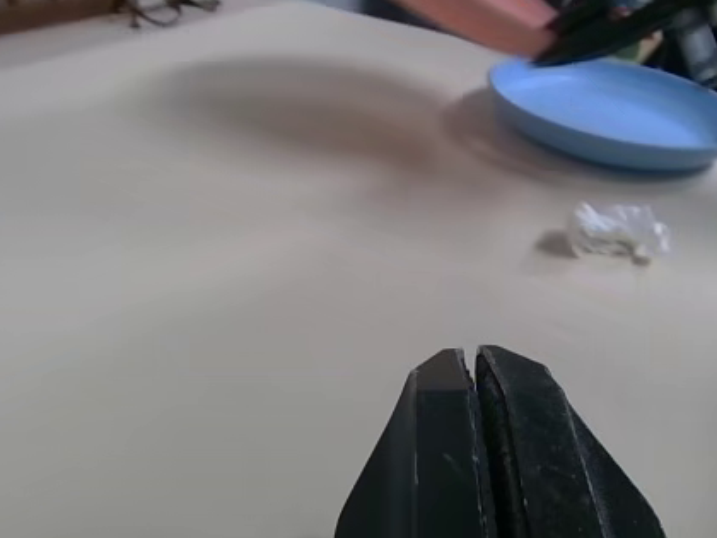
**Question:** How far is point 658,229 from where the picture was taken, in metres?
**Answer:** 0.341 metres.

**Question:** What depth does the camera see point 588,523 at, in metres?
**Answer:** 0.058 metres.

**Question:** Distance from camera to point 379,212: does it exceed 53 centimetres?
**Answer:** No.

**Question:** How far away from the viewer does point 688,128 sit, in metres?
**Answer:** 0.496 metres.

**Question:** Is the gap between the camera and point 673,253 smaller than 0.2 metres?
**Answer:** No.

